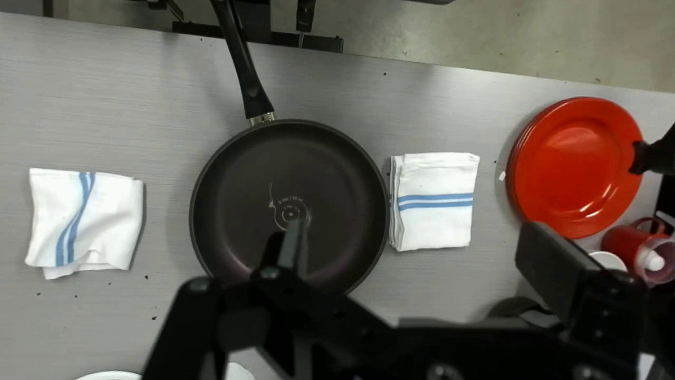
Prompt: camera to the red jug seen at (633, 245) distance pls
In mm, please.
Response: 659 mm.

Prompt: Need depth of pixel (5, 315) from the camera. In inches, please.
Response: Maybe 24.0 in.

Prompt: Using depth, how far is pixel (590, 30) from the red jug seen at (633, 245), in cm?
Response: Roughly 134.5 cm in a straight line.

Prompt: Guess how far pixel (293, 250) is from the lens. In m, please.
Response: Looks like 0.131 m.

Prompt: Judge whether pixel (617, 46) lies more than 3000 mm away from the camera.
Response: no

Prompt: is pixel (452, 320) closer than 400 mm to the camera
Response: no

